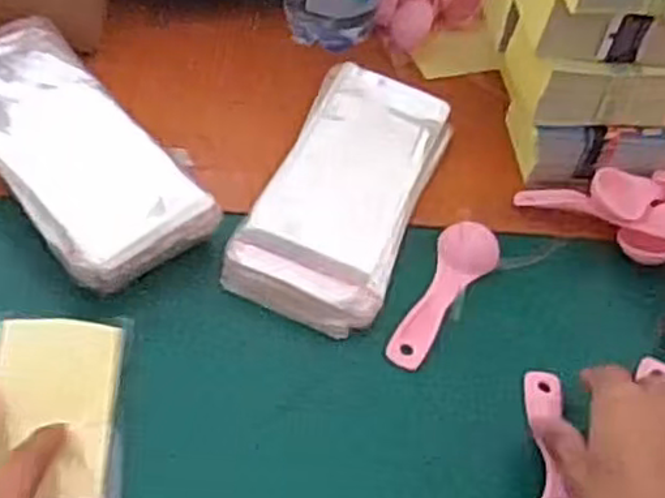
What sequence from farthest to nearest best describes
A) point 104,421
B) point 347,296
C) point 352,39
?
point 352,39
point 347,296
point 104,421

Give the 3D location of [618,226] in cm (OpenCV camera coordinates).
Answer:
(17.4, -1.4, 53.6)

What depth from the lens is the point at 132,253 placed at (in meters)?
0.439

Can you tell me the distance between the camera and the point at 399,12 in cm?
62.0

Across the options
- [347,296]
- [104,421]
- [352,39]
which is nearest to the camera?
[104,421]

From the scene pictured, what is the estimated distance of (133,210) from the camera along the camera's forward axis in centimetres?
44.7

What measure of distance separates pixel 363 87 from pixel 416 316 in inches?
6.65

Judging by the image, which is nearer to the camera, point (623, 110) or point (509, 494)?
point (509, 494)

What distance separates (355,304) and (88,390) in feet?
0.484

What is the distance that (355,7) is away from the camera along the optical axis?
589mm

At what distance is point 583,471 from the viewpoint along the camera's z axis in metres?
0.375

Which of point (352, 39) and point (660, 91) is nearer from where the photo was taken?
point (660, 91)

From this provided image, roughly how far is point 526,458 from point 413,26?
1.062 feet

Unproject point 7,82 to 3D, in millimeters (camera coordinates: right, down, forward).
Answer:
(-187, -96, 487)

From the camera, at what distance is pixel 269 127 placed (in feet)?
1.847

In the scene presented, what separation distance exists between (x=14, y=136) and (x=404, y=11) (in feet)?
0.961

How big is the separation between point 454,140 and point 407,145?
51mm

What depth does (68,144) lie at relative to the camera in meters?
0.469

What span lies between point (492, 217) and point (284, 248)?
141 mm

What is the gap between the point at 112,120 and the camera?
19.13 inches

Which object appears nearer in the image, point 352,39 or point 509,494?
point 509,494

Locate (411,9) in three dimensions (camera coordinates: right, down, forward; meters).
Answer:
(0.056, -0.169, 0.617)

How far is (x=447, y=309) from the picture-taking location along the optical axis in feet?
1.593
